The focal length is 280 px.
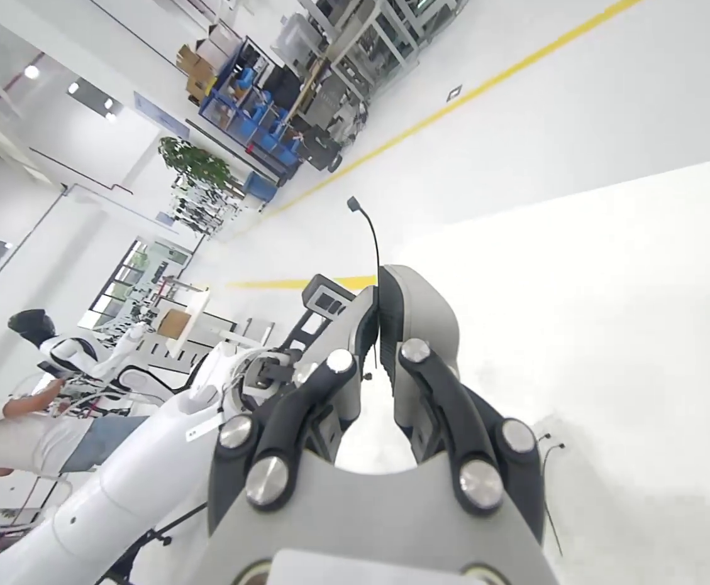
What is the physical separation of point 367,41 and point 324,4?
0.716 meters

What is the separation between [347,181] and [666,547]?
3236 mm

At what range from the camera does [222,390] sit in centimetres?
32.0

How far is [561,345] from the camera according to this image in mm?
306

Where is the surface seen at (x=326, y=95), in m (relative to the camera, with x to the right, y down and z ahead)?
(-0.368, -2.673, 3.732)

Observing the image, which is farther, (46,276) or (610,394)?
(46,276)

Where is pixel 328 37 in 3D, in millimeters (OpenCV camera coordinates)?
(-320, -3229, 3461)

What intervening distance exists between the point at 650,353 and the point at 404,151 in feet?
8.217

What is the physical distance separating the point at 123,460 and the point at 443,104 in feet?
9.101

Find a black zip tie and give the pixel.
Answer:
(373, 237)

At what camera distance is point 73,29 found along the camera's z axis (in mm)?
3732

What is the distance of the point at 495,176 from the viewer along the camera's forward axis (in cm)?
148.3

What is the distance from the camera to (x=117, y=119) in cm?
553.1

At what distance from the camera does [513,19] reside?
77.08 inches

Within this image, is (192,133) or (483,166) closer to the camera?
(483,166)

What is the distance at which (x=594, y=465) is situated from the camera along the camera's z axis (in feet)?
0.804

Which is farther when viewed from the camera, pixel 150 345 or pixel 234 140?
pixel 234 140

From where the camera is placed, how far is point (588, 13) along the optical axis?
1.434 metres
